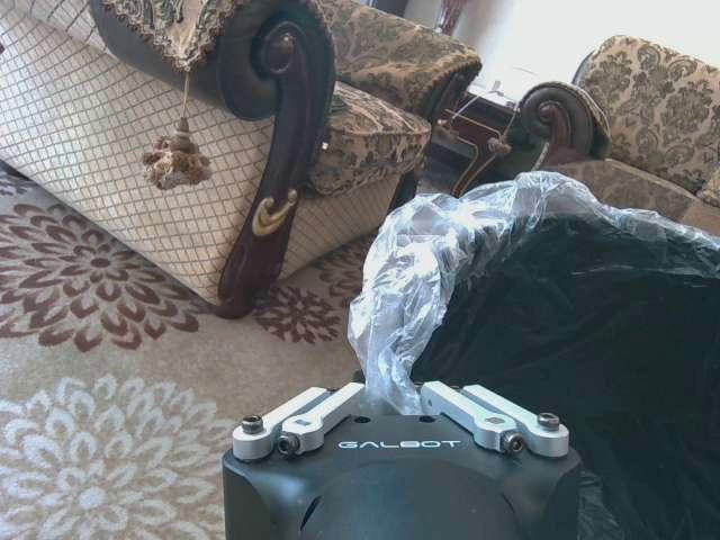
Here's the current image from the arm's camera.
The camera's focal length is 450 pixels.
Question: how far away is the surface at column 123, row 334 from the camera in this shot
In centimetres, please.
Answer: 84.8 centimetres

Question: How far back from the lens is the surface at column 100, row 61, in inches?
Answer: 34.4 inches

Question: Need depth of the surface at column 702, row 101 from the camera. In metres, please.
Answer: 1.963 metres

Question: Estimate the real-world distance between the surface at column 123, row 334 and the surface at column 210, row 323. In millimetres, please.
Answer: 169 millimetres

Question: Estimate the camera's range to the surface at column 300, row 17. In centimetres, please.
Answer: 65.4 centimetres

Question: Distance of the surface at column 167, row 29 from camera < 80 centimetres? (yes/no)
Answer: yes

